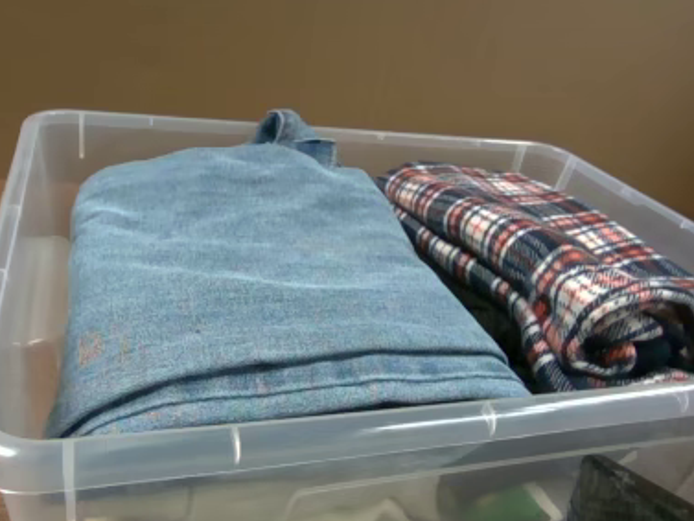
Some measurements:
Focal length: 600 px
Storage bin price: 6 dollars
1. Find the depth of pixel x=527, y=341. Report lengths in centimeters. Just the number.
27.9
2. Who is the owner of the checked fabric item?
The photo does not show who owns the checked fabric item.
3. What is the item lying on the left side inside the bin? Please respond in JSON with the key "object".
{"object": "folded blue denim"}
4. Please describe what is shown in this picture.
A clear plastic bin holds folded blue denim beside a folded plaid fabric item, with a plain brown surface in the background.
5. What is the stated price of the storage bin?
The stated price of the storage bin is 6 dollars.
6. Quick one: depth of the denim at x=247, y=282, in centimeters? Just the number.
24.7
